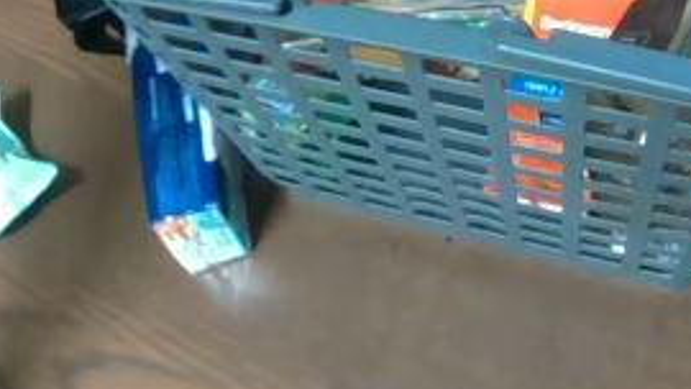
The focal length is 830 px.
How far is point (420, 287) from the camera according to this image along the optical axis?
57.1 centimetres

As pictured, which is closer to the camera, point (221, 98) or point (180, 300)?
point (221, 98)

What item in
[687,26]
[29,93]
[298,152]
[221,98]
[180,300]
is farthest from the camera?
[29,93]

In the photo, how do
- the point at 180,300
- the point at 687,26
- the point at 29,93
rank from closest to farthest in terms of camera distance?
the point at 687,26 < the point at 180,300 < the point at 29,93

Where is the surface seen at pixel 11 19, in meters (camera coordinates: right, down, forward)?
(-0.299, -0.156, 0.788)

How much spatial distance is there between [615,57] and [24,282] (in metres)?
0.499

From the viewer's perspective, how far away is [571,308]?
54.0 centimetres

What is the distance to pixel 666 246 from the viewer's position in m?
0.470

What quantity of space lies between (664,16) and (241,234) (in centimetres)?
31.9

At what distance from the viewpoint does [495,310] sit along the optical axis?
0.551 meters

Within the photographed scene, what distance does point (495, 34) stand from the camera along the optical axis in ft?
1.056

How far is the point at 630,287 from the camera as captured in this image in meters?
0.539

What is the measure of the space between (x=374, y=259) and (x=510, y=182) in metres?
0.161

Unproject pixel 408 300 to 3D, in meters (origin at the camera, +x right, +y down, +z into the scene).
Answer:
(0.044, 0.074, 0.568)

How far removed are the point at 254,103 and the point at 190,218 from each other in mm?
113

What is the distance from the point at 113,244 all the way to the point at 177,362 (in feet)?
0.378

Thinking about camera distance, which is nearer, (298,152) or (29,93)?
(298,152)

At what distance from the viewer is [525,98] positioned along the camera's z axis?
35.9 centimetres

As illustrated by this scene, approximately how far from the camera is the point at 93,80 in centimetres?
73.0

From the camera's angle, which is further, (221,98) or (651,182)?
(221,98)

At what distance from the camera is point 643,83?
0.963 feet

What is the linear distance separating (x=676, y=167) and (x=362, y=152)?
17.7 cm

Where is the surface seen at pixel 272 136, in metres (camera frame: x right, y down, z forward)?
(-0.043, -0.034, 0.521)
